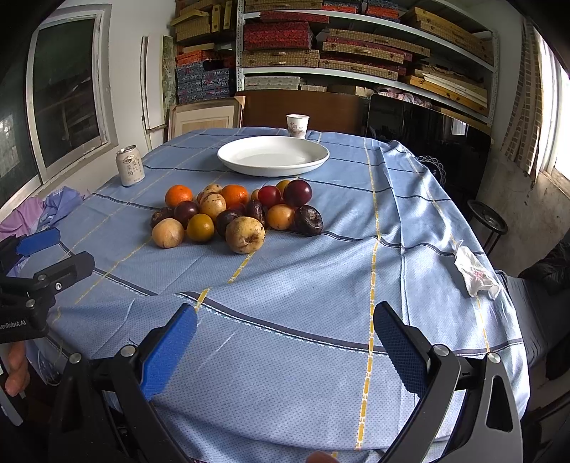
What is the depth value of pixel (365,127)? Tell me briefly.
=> The photo places pixel (365,127) at a depth of 1245 mm.
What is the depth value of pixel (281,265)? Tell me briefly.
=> The photo places pixel (281,265) at a depth of 245 mm.
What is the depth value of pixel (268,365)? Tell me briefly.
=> The photo places pixel (268,365) at a depth of 149 mm.
